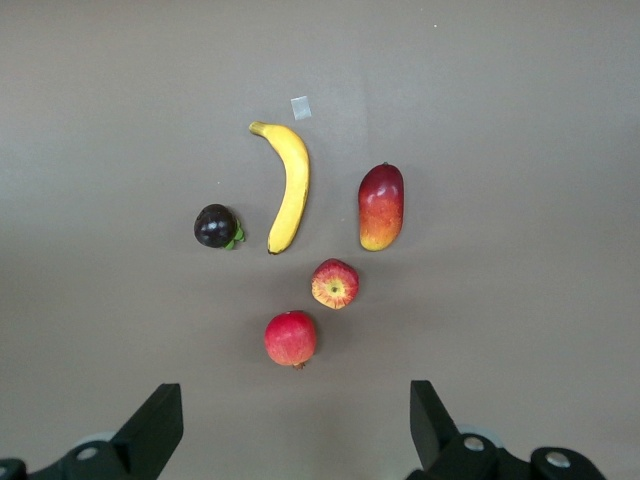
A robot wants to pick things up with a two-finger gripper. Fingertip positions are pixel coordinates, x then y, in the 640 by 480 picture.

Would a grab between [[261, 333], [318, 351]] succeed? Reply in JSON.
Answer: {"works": true}

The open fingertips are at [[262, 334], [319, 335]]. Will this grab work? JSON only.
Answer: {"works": true}

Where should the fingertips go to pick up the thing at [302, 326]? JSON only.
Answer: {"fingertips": [[262, 328], [320, 345]]}

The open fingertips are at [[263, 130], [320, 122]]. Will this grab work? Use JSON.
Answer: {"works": false, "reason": "finger_hits_object"}

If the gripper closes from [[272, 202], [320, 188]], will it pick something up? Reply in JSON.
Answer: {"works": true}

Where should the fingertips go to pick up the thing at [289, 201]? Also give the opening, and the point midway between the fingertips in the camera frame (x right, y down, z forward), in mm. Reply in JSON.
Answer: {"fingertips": [[278, 186], [317, 181]], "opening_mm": 57, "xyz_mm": [-37, -88, 566]}

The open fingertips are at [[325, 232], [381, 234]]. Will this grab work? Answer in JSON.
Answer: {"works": false, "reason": "finger_hits_object"}

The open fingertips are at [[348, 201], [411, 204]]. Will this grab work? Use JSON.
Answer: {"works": true}

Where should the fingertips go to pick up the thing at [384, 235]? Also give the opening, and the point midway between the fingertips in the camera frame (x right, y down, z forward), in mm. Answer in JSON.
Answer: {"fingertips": [[351, 207], [408, 206]], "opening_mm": 81, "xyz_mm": [81, -52, 550]}

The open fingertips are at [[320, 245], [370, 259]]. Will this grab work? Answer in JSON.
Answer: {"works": false, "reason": "misses"}

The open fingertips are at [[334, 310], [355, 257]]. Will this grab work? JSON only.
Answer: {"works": true}

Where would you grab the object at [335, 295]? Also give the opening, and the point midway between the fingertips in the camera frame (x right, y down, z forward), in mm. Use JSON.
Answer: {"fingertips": [[305, 280], [365, 281]], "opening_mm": 87, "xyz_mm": [18, 53, 566]}

